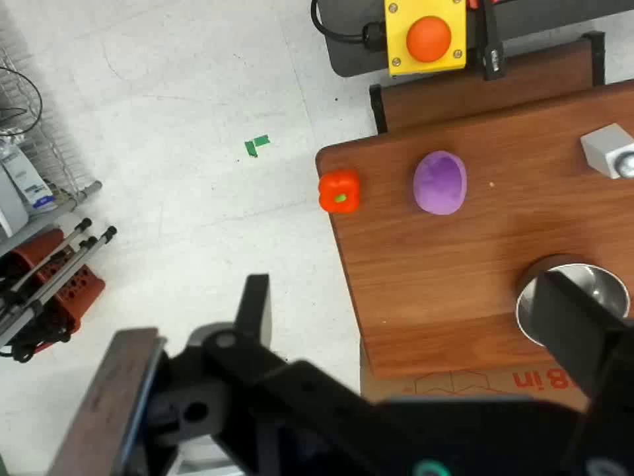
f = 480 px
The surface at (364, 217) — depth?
60.1cm

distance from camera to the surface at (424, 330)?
67.6cm

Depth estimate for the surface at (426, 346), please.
68.8cm

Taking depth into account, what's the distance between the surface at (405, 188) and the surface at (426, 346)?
24.6cm

